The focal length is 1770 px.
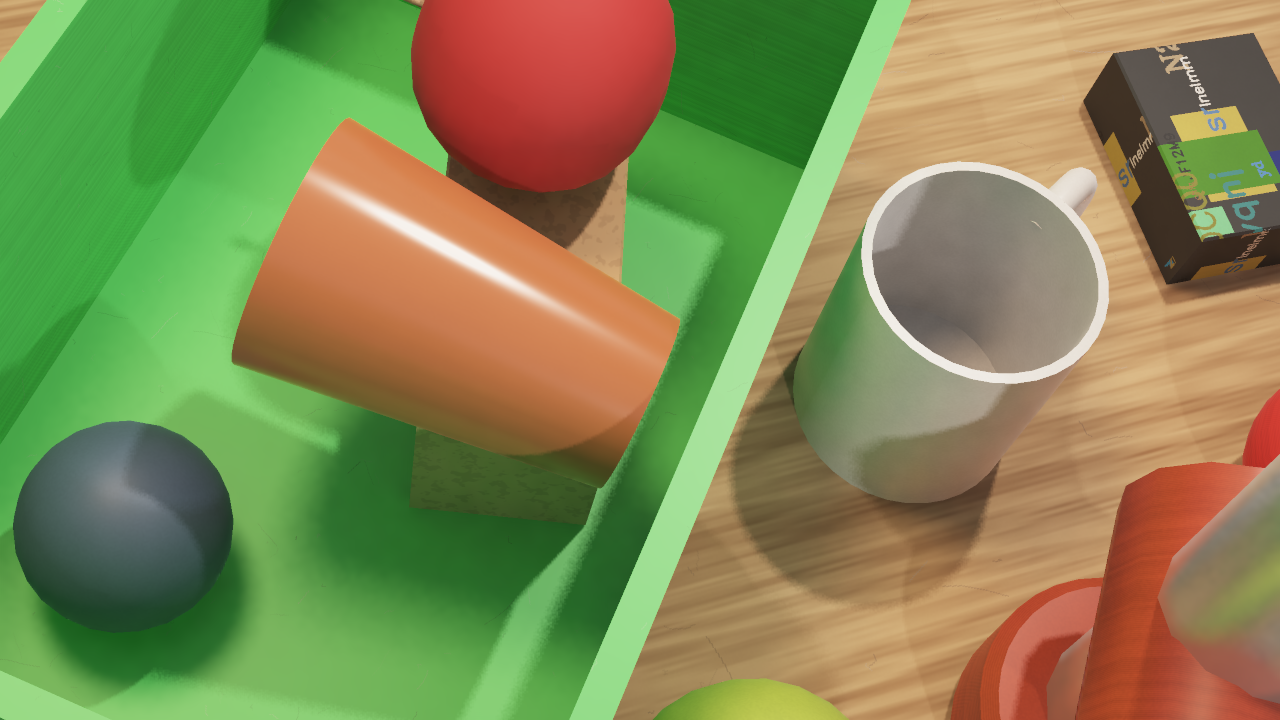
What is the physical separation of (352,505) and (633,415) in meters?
0.124

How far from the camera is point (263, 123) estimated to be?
57.4 centimetres

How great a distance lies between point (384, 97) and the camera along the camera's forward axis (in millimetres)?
586

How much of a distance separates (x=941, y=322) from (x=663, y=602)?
0.136 m

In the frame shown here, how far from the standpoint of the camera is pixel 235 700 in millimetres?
487

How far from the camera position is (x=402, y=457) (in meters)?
0.528

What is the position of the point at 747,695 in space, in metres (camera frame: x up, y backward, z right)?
(-0.086, -0.452, 0.028)

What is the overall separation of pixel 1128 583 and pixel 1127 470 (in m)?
0.141

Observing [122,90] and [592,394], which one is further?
[122,90]

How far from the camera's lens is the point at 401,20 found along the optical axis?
60.2cm

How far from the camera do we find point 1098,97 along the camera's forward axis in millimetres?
623

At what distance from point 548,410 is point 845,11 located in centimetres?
17.4

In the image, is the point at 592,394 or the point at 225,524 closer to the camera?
the point at 592,394

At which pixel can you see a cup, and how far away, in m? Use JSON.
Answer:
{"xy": [450, 315], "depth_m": 0.422}

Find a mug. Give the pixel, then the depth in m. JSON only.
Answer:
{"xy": [970, 303], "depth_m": 0.564}

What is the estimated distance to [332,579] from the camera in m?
0.507

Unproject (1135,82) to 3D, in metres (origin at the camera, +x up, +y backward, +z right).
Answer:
(0.095, -0.603, 0.169)

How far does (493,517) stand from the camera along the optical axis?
0.523 m

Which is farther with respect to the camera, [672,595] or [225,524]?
[672,595]
